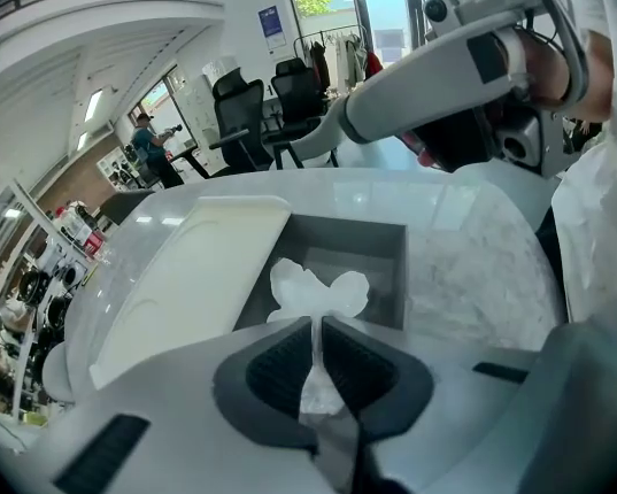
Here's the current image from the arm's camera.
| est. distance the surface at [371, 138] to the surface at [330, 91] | 3.150 m |
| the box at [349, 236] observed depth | 0.167 m |
